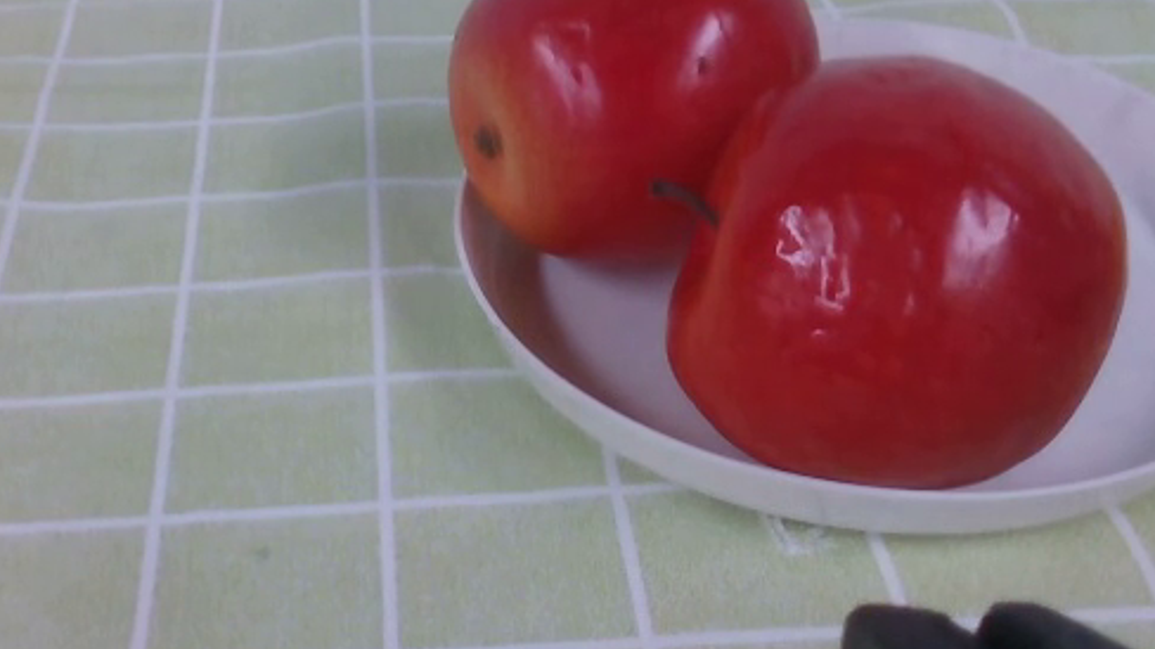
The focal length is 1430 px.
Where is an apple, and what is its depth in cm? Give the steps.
Location: (898, 294)
Edges: (841, 479), (966, 69)
Apparent size = √((966 - 841)² + (479 - 69)²) = 429 px
Actual size ≈ 8.0 cm
Depth = focal length × actual size / apparent size = 1430 × 8.0 / 429 = 26.7 cm
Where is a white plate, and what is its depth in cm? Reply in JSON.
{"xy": [571, 320], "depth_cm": 33.3}
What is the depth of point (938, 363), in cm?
24.6
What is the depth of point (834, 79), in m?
0.269
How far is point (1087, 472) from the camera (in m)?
0.290
